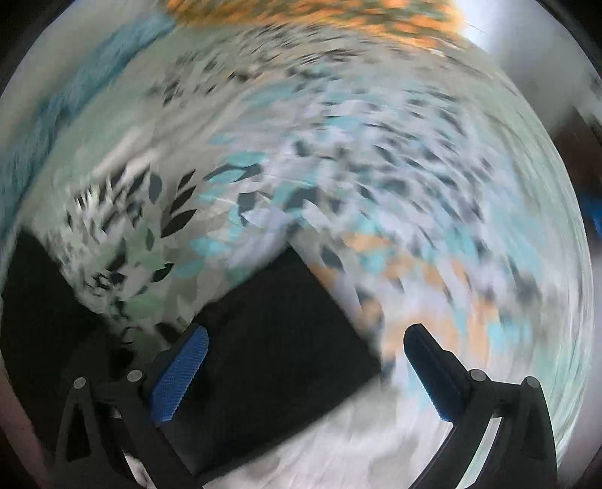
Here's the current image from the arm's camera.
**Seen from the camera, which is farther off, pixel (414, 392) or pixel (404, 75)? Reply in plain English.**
Depth comparison of pixel (414, 392) and pixel (404, 75): the farther is pixel (404, 75).

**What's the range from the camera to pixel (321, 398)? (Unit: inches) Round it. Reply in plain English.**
Pixel (321, 398) lies at roughly 7 in from the camera.

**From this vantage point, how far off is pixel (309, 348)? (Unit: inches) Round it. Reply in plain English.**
In this image, the depth of pixel (309, 348) is roughly 7 in.

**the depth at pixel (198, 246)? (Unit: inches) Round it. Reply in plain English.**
In camera coordinates, pixel (198, 246) has a depth of 9 in.

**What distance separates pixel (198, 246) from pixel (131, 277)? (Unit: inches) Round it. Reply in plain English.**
Pixel (198, 246) and pixel (131, 277) sit about 4 in from each other.

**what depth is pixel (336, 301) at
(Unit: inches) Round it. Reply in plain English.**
In camera coordinates, pixel (336, 301) has a depth of 8 in.

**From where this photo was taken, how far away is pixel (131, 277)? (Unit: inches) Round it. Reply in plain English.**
The range from the camera to pixel (131, 277) is 9 in.

